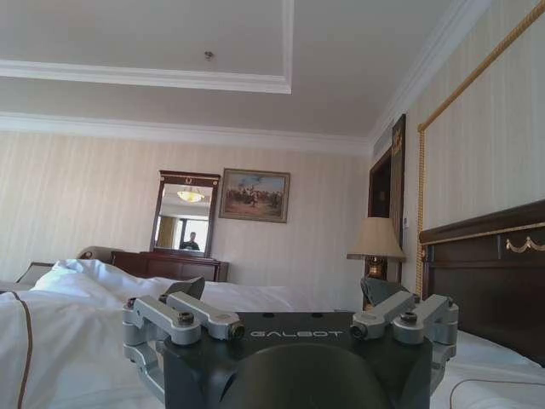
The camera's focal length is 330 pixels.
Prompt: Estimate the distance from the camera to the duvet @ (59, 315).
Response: about 0.55 m

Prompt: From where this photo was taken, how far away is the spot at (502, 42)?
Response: about 1.48 m

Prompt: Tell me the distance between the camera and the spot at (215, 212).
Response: about 3.91 m

